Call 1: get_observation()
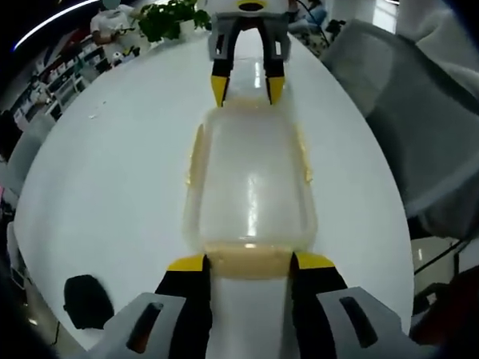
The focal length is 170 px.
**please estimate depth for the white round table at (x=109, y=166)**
roughly 19 centimetres

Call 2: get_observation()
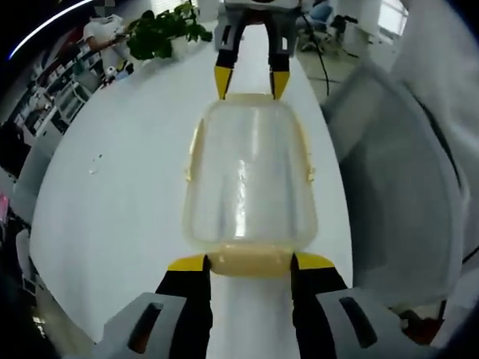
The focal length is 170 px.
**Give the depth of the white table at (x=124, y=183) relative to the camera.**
roughly 31 centimetres

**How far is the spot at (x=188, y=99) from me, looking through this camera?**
roughly 42 centimetres

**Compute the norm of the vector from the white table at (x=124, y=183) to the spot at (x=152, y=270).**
roughly 19 centimetres

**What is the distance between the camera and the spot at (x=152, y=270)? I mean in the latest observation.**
roughly 22 centimetres

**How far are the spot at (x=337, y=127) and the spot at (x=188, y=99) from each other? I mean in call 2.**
roughly 39 centimetres

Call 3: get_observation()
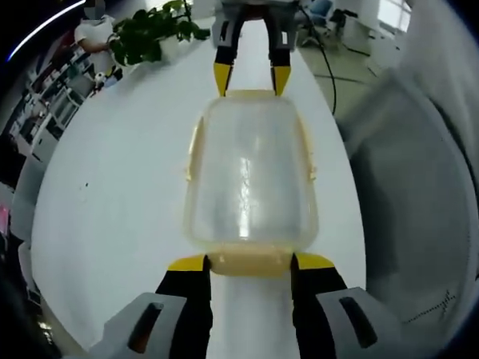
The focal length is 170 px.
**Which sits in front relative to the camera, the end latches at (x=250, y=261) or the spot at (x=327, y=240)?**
the end latches at (x=250, y=261)

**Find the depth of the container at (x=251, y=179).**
roughly 21 centimetres

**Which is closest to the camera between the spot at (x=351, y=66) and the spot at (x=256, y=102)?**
the spot at (x=256, y=102)

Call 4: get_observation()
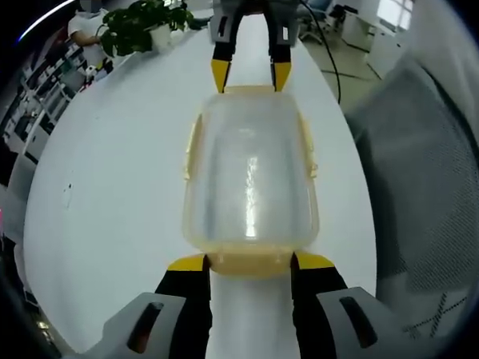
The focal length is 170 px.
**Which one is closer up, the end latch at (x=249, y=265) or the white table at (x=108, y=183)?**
the end latch

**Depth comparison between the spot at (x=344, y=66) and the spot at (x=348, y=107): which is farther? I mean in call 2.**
the spot at (x=344, y=66)

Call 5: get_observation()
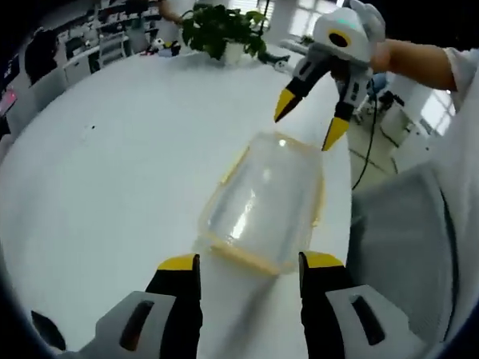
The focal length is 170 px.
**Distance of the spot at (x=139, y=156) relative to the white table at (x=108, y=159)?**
roughly 7 centimetres

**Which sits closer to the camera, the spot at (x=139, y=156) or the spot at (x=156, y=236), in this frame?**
the spot at (x=156, y=236)

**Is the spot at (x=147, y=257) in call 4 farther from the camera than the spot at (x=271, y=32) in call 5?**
no

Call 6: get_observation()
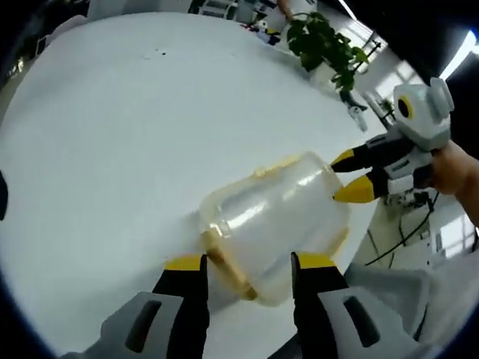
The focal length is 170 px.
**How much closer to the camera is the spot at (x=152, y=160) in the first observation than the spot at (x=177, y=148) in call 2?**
14 centimetres

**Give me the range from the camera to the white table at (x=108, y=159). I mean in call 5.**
roughly 24 centimetres

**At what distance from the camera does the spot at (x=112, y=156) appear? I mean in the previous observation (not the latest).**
roughly 25 centimetres

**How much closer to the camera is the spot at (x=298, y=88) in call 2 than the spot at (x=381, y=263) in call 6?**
112 centimetres

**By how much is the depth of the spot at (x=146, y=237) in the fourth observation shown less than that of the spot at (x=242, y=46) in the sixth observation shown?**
29 centimetres

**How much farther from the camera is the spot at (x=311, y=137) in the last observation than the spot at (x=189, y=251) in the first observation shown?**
23 centimetres

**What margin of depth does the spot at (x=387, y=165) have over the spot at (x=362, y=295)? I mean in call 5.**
roughly 186 centimetres

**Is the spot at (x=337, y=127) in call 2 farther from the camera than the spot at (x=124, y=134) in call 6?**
yes

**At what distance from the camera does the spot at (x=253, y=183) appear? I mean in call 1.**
roughly 16 centimetres

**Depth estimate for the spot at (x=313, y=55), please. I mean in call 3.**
roughly 196 centimetres

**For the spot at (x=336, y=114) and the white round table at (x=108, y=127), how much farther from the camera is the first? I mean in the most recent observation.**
roughly 34 centimetres

